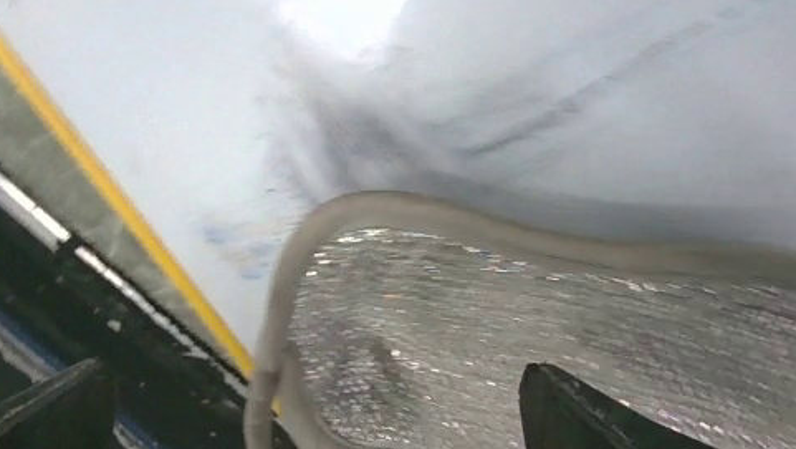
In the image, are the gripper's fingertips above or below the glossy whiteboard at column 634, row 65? Below
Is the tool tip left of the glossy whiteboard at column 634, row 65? Yes
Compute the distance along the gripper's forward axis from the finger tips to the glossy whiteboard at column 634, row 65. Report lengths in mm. 45
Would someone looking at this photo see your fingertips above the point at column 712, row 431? Yes
